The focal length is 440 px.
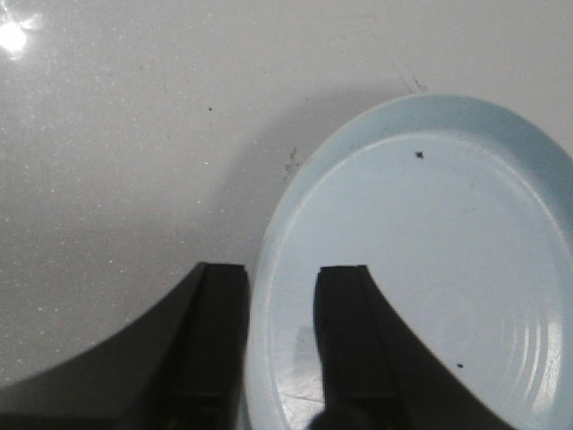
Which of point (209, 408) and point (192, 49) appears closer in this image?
point (209, 408)

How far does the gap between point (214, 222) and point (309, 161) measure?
1.75 inches

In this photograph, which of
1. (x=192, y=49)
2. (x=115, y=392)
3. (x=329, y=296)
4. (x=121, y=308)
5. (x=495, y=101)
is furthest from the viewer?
(x=495, y=101)

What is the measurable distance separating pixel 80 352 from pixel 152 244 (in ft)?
0.127

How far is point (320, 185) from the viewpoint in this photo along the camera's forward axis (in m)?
0.172

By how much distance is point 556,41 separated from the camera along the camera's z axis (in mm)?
238

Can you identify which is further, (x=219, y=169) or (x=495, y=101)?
(x=495, y=101)

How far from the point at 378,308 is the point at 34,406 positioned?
0.064 meters

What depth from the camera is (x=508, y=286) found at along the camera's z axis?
7.84 inches

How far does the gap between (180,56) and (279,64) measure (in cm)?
3.9

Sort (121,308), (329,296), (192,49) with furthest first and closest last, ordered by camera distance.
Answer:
(192,49)
(121,308)
(329,296)

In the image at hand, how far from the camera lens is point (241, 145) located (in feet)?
0.540

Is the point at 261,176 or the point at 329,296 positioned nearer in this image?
the point at 329,296

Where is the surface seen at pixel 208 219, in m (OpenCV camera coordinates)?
(-0.028, 0.009, 0.156)

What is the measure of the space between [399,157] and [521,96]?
8.5 cm

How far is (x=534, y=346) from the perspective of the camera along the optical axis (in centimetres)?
19.9

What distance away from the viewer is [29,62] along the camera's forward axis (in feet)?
0.472

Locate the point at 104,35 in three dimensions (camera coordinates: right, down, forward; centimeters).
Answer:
(-6.4, -5.5, 15.4)

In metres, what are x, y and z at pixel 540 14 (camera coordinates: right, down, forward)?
(0.136, -0.097, 0.237)

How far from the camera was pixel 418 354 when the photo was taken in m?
0.080

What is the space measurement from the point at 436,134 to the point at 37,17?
0.160m

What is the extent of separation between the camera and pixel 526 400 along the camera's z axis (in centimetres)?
19.3

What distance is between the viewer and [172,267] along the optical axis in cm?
15.0
